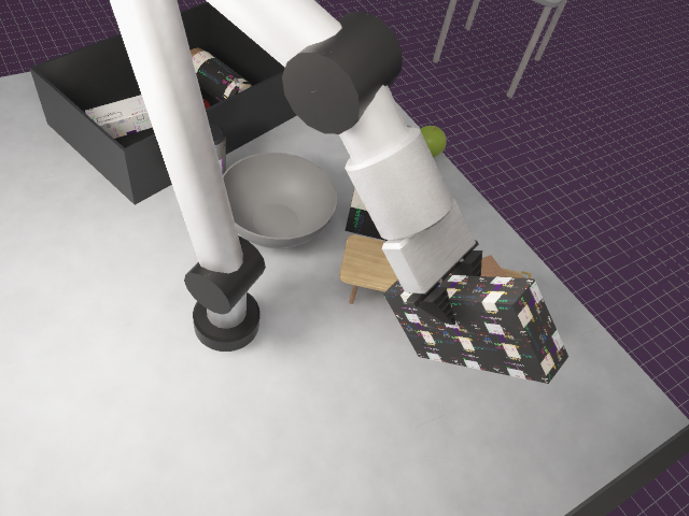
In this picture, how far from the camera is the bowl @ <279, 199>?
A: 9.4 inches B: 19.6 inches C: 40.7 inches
C: 40.7 inches
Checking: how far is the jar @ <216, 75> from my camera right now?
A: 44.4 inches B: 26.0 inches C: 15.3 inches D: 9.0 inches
A: 44.4 inches
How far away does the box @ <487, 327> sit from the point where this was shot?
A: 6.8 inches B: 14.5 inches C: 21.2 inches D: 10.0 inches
C: 21.2 inches
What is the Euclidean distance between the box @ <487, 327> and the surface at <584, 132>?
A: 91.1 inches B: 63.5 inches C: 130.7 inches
A: 91.1 inches
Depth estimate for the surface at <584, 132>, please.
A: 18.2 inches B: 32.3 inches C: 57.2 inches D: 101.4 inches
D: 101.4 inches
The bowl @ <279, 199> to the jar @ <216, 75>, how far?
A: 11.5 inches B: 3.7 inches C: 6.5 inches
A: 11.5 inches
